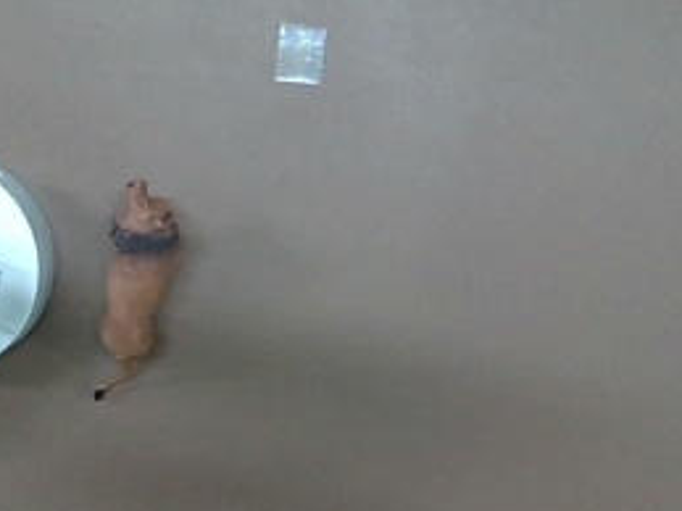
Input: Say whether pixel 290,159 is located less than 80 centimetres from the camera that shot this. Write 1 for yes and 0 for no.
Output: 1
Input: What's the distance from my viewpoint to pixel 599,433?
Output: about 58.3 centimetres
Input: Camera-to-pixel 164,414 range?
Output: about 56.9 centimetres
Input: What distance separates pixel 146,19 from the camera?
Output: about 54.5 centimetres
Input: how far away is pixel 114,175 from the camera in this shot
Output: about 55.3 centimetres
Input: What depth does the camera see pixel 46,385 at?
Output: about 56.4 centimetres
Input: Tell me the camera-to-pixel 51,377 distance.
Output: about 56.3 centimetres
